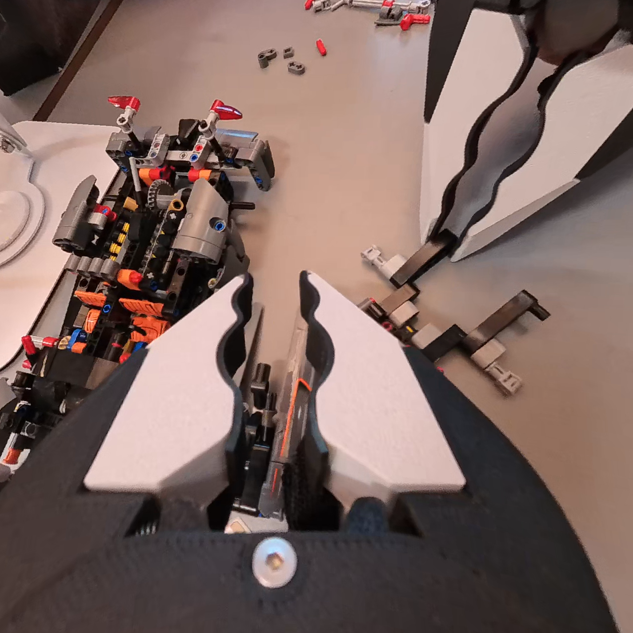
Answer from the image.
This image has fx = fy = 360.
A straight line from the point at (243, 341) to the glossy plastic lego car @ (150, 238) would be 0.15m long.
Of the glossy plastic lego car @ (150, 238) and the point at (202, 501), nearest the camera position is the point at (202, 501).
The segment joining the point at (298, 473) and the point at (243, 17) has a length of 0.39m.
